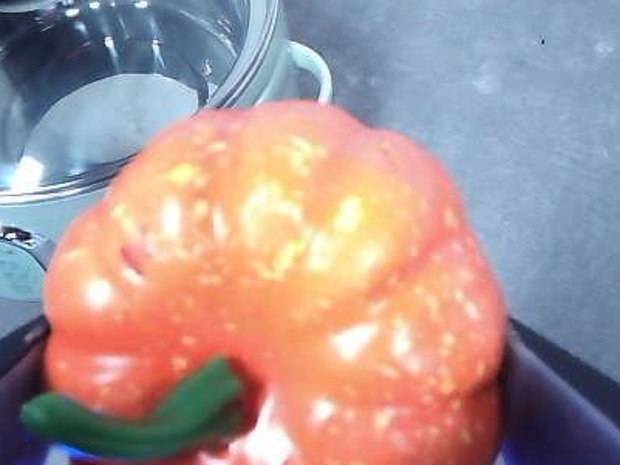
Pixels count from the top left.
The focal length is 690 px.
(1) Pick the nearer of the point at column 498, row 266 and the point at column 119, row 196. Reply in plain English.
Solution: It's the point at column 119, row 196.
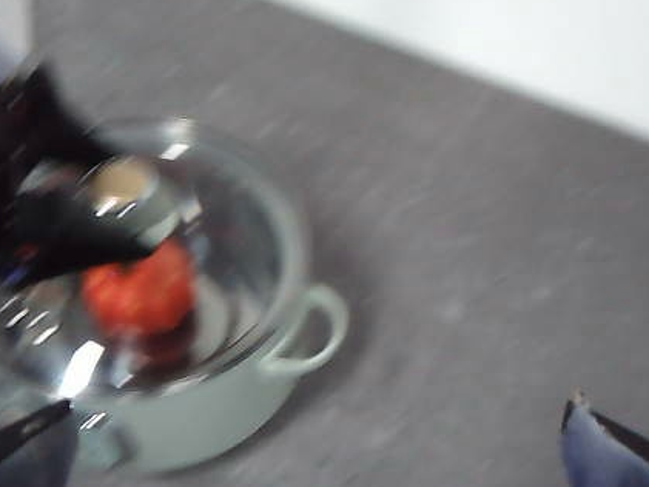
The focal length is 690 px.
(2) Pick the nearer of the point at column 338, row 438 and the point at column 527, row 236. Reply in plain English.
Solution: It's the point at column 338, row 438.
